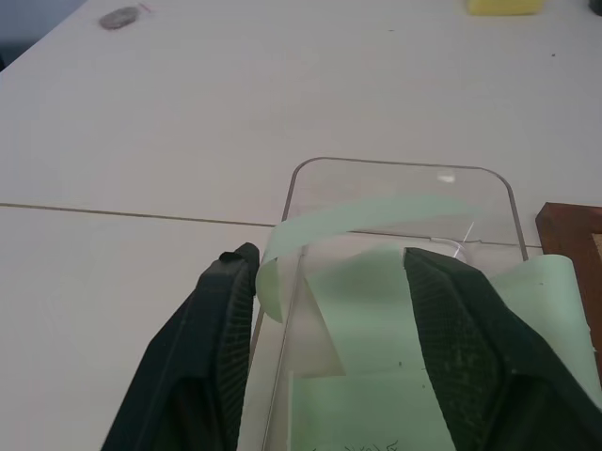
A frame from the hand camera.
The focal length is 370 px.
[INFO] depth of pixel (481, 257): 213 millimeters
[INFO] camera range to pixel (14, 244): 241 millimeters
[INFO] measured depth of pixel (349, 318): 187 millimeters
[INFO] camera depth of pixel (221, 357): 63 millimeters
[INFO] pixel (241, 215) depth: 241 millimeters
